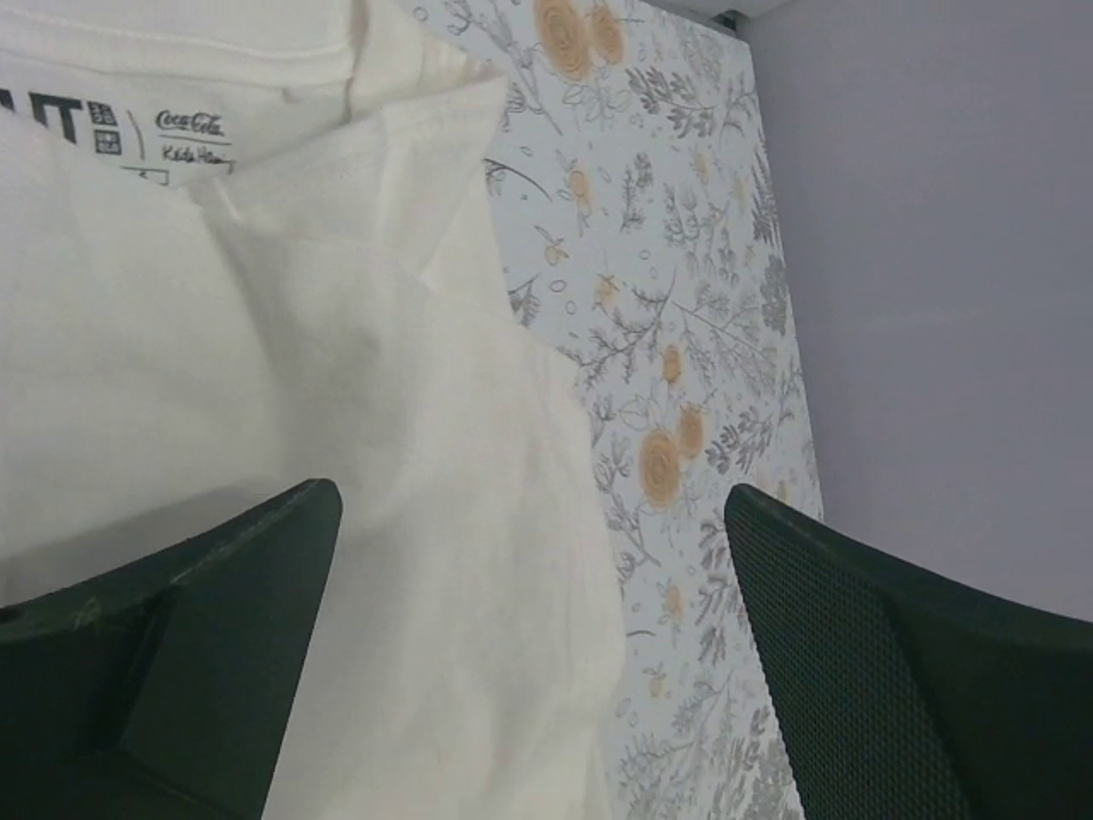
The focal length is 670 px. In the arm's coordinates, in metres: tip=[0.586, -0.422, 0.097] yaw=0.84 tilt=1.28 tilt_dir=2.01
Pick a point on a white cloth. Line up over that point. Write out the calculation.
White cloth: pixel (222, 340)
Going straight down, the gripper lands at: (349, 508)
Offset right in the picture ≈ -0.042 m
Offset up in the picture ≈ 0.038 m
Picture right, in the arm's axes = (cos(yaw), sin(yaw)) = (cos(0.84), sin(0.84)) = (0.667, 0.745)
Picture up, in the arm's axes = (-sin(yaw), cos(yaw)) = (-0.745, 0.667)
Move = offset right × picture right + offset up × picture up = -0.042 × (0.667, 0.745) + 0.038 × (-0.745, 0.667) = (-0.056, -0.006) m
Goal = tip + move = (0.586, -0.422) + (-0.056, -0.006) = (0.530, -0.428) m
Distance to move = √((-0.056)² + (-0.006)²) = 0.056 m
Lined up before the move (within 0.02 m)? 0.056 ≥ 0.02, so no
